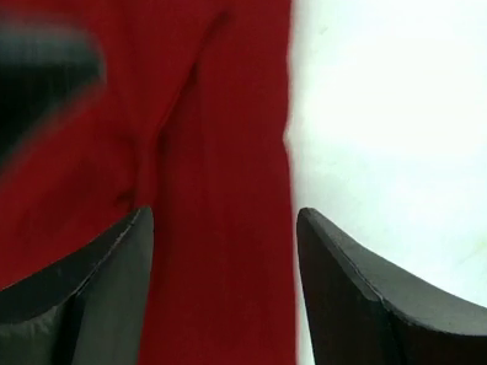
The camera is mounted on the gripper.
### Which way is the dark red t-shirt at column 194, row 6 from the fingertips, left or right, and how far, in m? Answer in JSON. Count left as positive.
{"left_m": 0.022}

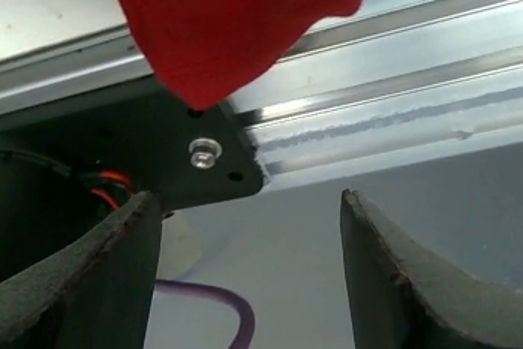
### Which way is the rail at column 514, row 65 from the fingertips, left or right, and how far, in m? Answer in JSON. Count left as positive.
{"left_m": -0.093}

